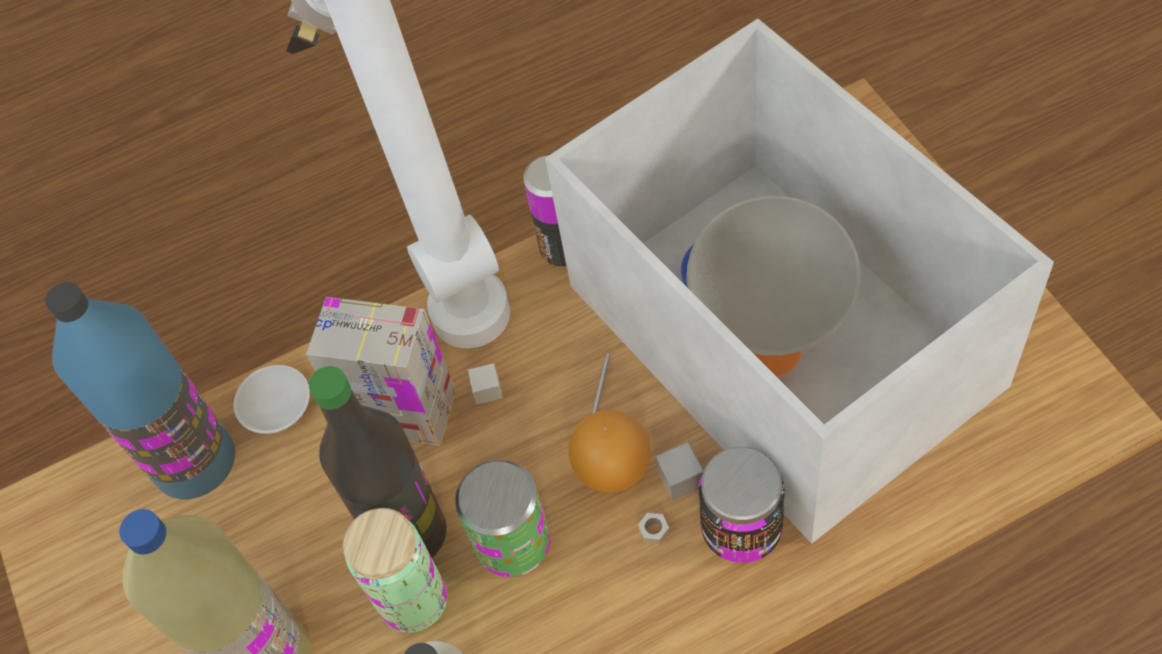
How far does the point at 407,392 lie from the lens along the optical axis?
1268mm

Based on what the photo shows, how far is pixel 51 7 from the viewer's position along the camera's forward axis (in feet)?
9.343

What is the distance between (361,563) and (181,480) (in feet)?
0.920

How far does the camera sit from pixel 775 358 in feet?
4.299

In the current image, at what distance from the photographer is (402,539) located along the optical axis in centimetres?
114.8

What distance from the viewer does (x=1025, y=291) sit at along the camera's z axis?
1149 millimetres

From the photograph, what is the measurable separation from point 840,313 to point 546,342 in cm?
31.2

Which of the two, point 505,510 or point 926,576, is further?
point 926,576

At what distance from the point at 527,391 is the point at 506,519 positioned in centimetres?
21.8

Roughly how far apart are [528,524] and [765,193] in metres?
0.492

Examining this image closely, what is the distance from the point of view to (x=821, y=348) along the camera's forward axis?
1.370 meters

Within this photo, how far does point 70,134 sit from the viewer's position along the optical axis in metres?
2.655

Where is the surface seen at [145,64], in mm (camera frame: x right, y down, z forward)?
(-882, -532, 2733)

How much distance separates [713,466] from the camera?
1205 millimetres

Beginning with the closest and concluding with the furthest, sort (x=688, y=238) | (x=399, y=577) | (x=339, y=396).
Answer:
1. (x=339, y=396)
2. (x=399, y=577)
3. (x=688, y=238)

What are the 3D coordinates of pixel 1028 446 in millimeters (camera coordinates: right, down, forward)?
(430, 114, 1294)

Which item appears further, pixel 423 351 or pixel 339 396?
pixel 423 351
